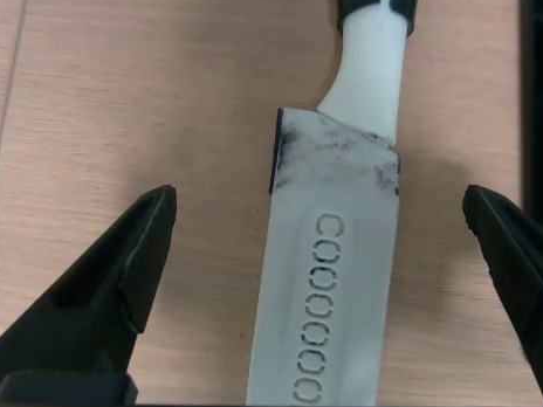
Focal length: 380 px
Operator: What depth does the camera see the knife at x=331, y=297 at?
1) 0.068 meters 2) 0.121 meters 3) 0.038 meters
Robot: 2
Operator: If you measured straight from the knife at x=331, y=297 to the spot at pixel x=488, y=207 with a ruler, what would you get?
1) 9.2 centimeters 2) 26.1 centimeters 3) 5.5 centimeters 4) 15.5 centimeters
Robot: 3
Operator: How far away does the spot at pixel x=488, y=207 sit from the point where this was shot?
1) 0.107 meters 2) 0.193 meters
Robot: 1
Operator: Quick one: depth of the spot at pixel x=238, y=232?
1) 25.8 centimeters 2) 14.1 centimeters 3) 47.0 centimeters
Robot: 2
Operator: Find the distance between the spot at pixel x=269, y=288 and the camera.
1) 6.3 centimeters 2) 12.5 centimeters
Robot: 2
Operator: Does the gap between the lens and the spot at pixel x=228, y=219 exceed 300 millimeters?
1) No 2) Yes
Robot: 1
